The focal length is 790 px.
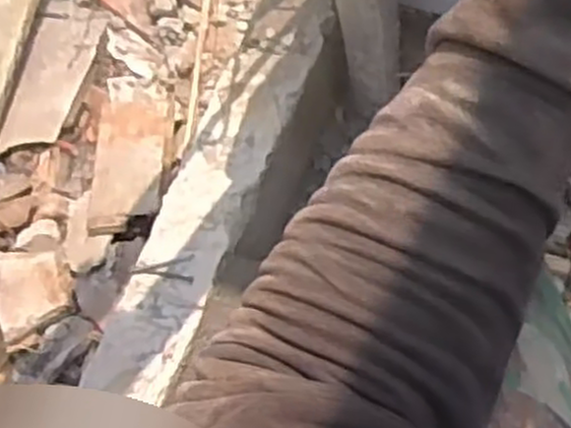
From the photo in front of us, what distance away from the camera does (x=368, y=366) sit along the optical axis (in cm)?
32.2

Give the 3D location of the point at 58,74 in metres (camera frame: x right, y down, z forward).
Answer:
(-0.282, -0.178, 1.073)

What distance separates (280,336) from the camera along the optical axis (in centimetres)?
33.0

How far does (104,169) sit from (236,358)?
69.8cm

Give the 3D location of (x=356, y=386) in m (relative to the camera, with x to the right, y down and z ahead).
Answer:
(0.031, 0.071, 0.322)

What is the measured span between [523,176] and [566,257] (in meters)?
0.548

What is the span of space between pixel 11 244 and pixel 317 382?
77.3 cm

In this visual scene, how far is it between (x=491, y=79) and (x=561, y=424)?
0.223 meters

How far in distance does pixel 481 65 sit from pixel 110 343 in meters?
0.463

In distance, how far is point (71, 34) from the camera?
1.095m

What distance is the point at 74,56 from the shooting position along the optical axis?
42.73 inches

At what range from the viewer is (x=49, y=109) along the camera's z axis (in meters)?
1.064

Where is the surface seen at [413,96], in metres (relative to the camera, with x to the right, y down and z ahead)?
(0.054, -0.048, 0.319)

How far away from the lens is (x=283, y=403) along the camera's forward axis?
0.305m

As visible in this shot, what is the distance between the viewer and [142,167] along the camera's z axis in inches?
38.68

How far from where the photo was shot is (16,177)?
1047 millimetres

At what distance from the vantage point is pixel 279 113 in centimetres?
68.7
